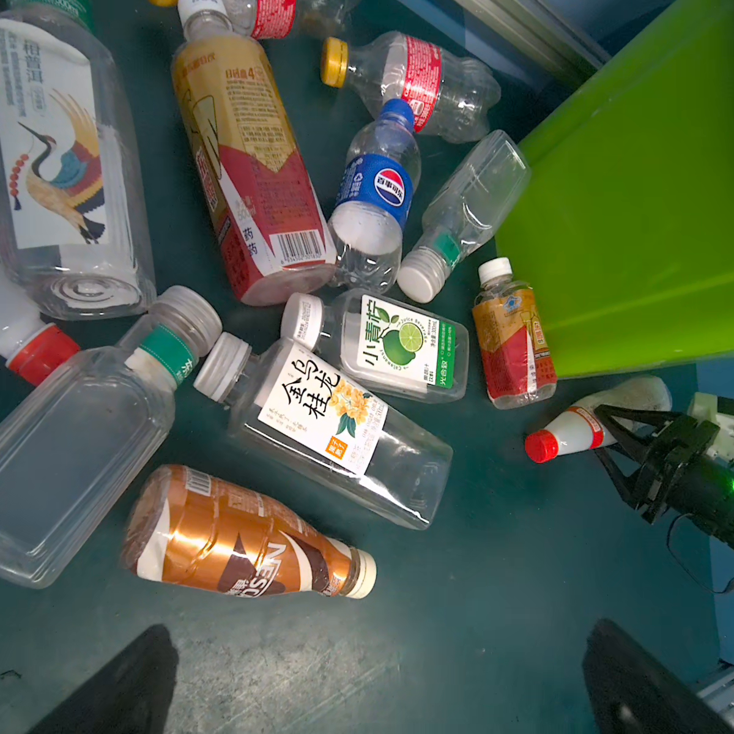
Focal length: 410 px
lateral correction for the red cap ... right
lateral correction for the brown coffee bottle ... left
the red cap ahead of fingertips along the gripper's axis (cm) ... 28.2
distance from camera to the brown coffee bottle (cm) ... 22.5
